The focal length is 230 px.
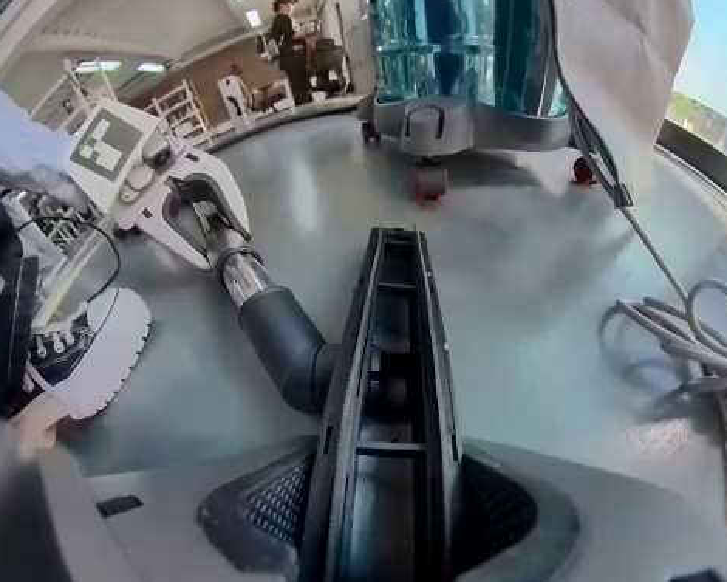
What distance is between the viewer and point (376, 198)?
0.29m

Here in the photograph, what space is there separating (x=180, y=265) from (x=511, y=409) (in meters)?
0.41

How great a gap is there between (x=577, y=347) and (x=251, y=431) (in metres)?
0.23

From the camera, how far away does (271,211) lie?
0.33 m

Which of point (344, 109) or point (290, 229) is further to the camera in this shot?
point (344, 109)

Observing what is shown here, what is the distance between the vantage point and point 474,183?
0.945 ft

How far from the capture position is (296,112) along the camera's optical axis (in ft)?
3.43

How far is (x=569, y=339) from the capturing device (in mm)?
127

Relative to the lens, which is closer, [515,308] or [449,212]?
[515,308]

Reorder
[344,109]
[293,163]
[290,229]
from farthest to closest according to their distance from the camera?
[344,109] > [293,163] > [290,229]

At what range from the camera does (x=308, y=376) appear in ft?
0.40

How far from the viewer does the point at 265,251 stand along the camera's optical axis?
0.855 feet

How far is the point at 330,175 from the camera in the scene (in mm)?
379

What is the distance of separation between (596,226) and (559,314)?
6.73 inches

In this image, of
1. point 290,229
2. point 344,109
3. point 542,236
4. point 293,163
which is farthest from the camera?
point 344,109

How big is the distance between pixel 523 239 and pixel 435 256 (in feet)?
0.31

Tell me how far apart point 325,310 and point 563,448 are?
7.38 inches

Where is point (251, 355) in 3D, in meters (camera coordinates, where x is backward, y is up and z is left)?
(-0.168, -0.047, 0.087)

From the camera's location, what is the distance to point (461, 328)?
0.15m

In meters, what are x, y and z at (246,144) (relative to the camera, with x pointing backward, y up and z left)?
(-0.885, 0.618, 0.496)

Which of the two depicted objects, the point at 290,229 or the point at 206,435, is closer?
the point at 206,435

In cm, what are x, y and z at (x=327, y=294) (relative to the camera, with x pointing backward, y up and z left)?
(-19.5, -0.3, 3.0)

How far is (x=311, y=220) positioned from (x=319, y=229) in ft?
0.09
